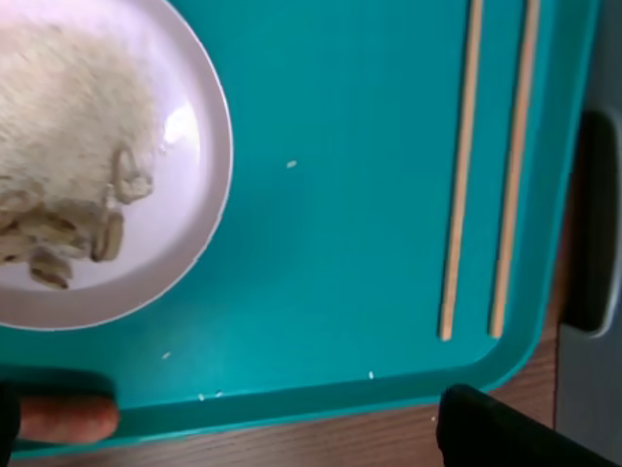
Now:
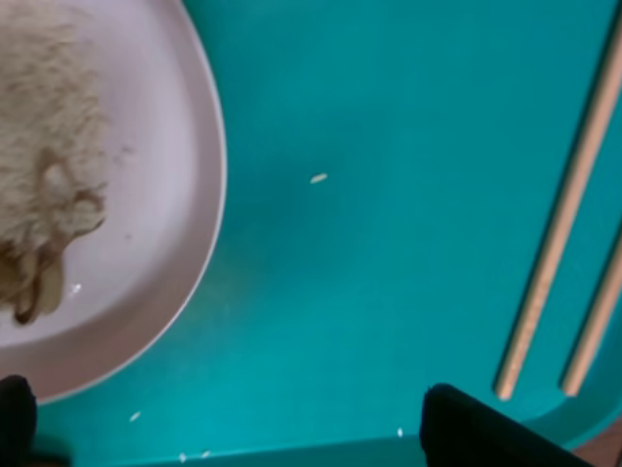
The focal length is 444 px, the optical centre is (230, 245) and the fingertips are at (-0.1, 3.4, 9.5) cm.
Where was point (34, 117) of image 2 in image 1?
[115, 121]
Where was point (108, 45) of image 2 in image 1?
[162, 80]
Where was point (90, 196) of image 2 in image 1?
[144, 175]
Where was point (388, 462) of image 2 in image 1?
[363, 399]
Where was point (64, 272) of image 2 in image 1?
[124, 227]
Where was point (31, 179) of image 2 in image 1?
[109, 161]
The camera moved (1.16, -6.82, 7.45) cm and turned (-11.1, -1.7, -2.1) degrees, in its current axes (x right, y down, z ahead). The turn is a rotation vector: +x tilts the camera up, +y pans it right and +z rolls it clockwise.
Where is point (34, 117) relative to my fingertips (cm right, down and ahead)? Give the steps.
Match in image 1: (115, 121)
Lens distortion: small
Corrected for the turn = (115, 121) rotated by (11.1, 1.7, 2.1) degrees = (127, 19)
Shift in y = 19 − 117 = -98 px
Pixels from centre = 19 − 245 = -226 px
Depth = (focal length × move down − pixels from centre × move ahead) ÷ shift = (444 × (-6.82) − (-226) × 7.45) ÷ (-98) = (-3028.08 − (-1683.7)) ÷ (-98) = -1344.38 ÷ (-98) = 13.7 cm
Right of the camera = (x − centre x) × depth ÷ focal length = (34 − 230) × 13.7 ÷ 444 = -6.0 cm
Down from the camera = (y − centre y) × depth ÷ focal length = (117 − 245) × 13.7 ÷ 444 = -3.9 cm
Offset = (right, down, depth) − fingertips = (-6.0, -3.9, 13.7) − (-0.1, 3.4, 9.5) = (-5.9, -7.3, 4.2) cm
Would closing now pinch that exact spot? no
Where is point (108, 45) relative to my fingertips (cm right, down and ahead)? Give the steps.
Match in image 1: (162, 80)
Lens distortion: small
Corrected for the turn = (162, 80) rotated by (11.1, 1.7, 2.1) degrees = (178, -28)
Shift in y = -28 − 45 = -73 px
Pixels from centre = -28 − 245 = -273 px
Depth = (focal length × move down − pixels from centre × move ahead) ÷ shift = (444 × (-6.82) − (-273) × 7.45) ÷ (-73) = (-3028.08 − (-2033.85)) ÷ (-73) = -994.23 ÷ (-73) = 13.6 cm
Right of the camera = (x − centre x) × depth ÷ focal length = (108 − 230) × 13.6 ÷ 444 = -3.7 cm
Down from the camera = (y − centre y) × depth ÷ focal length = (45 − 245) × 13.6 ÷ 444 = -6.1 cm
Offset = (right, down, depth) − fingertips = (-3.7, -6.1, 13.6) − (-0.1, 3.4, 9.5) = (-3.6, -9.5, 4.1) cm
Would closing now pinch that exact spot? no
